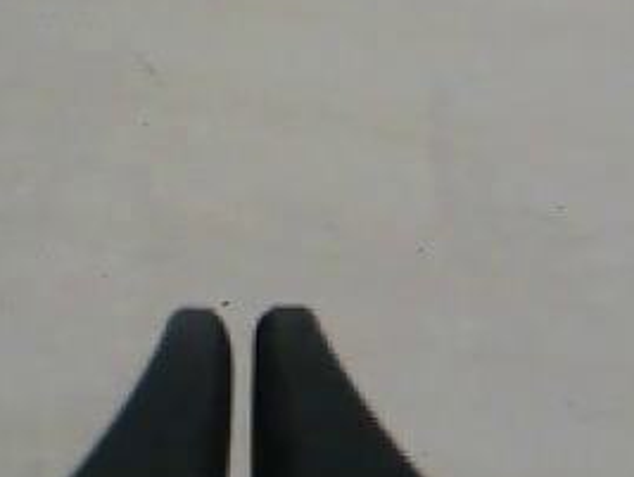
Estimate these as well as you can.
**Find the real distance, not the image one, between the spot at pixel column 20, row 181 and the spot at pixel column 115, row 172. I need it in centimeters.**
4.7 centimeters

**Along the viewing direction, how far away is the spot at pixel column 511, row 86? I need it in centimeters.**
65.1 centimeters

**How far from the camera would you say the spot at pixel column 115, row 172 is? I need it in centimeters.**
58.9 centimeters

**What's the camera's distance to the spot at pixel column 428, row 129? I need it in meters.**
0.626 meters

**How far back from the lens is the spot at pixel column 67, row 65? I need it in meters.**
0.629 meters

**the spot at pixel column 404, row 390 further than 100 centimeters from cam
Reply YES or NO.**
NO

